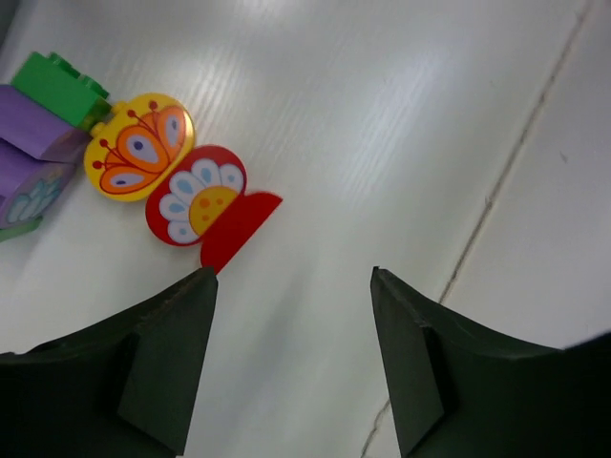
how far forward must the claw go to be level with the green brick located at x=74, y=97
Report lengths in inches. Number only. 3.0
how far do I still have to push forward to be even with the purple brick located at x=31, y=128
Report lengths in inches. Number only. 2.1
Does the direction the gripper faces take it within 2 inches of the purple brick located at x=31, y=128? no
